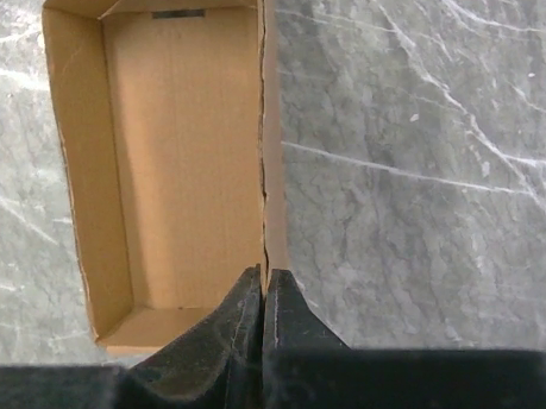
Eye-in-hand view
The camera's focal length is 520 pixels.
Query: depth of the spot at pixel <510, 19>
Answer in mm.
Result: 307 millimetres
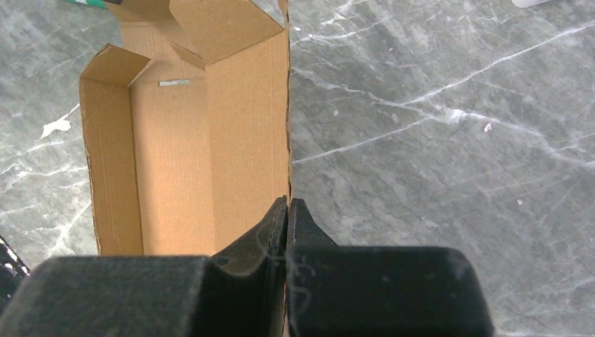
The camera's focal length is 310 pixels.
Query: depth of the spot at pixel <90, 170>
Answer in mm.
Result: 247 millimetres
